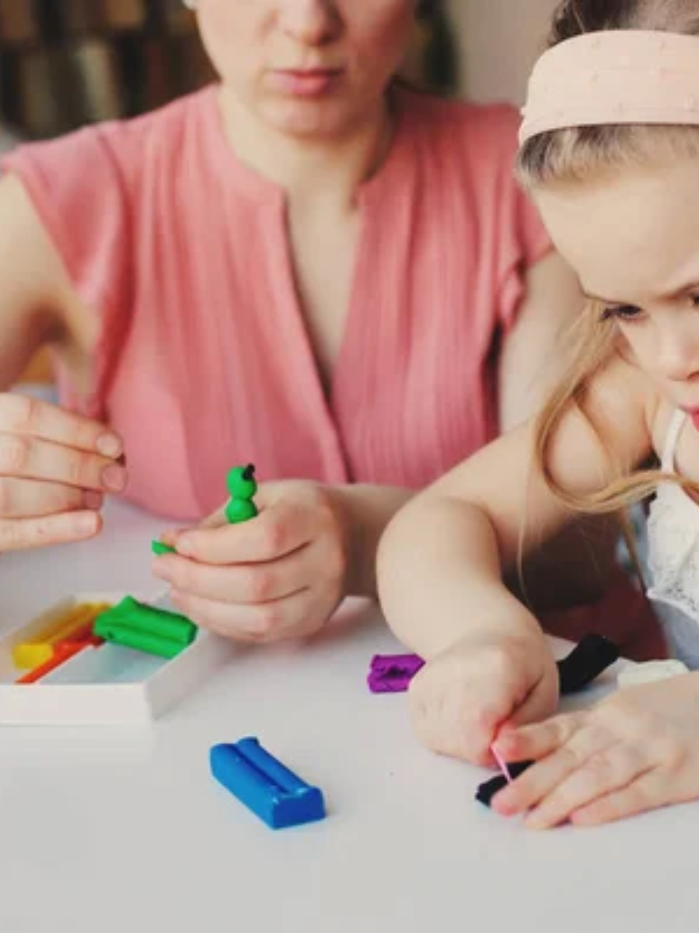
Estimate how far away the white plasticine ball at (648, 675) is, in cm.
86.6
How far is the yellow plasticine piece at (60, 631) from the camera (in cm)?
102.1
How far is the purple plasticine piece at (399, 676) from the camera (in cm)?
93.6
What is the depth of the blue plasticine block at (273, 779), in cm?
78.2
